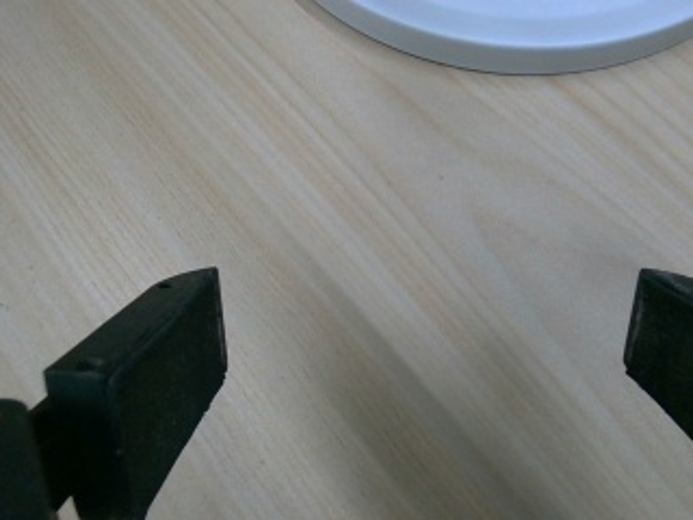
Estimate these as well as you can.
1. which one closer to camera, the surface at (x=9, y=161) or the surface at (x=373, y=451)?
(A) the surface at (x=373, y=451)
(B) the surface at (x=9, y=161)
A
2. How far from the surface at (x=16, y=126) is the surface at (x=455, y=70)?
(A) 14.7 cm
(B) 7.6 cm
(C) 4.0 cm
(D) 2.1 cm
A
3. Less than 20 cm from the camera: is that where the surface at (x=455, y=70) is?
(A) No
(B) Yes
B
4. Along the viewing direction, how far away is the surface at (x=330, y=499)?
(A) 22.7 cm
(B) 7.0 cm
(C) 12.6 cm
C
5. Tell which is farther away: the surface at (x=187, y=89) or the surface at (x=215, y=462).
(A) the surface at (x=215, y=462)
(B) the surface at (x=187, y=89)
B
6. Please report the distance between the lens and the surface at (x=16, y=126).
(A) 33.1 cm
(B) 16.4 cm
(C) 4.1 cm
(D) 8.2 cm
B
